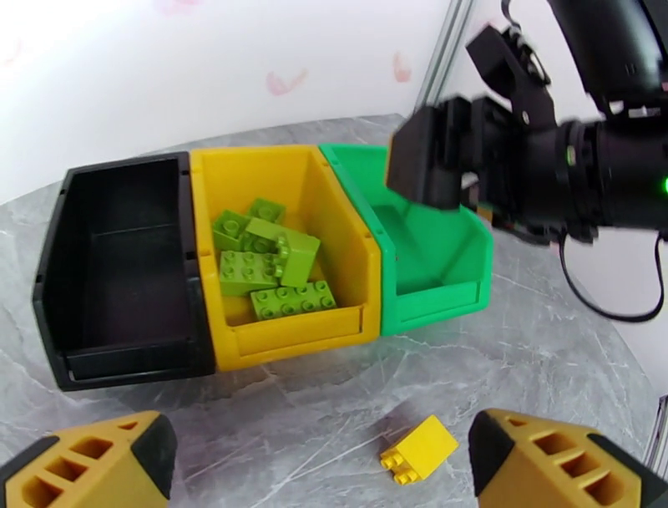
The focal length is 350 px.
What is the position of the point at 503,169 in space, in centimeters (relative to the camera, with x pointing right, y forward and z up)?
(9.5, 16.3, 4.9)

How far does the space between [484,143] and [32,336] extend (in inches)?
14.11

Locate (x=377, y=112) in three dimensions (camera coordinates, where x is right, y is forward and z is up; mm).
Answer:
(95, 583, 268)

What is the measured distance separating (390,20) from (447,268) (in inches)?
15.63

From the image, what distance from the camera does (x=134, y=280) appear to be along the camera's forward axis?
271 mm

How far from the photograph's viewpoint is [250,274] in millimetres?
272

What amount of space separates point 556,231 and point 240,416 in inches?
9.46

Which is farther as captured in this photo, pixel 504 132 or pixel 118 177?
pixel 118 177

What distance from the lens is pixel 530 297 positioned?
0.362m

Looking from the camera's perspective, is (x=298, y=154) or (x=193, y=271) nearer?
(x=193, y=271)

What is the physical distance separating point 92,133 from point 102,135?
0.048ft

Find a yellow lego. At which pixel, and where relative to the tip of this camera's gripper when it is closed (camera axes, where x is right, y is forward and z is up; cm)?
(419, 448), offset (6.1, 11.0, -7.4)

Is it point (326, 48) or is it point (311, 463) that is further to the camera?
point (326, 48)

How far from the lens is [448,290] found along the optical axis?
279mm

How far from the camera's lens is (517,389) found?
277 millimetres

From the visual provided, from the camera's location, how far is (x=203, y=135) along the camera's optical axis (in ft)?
1.414

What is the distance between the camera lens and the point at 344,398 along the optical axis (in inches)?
9.77

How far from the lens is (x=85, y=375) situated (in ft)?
0.591
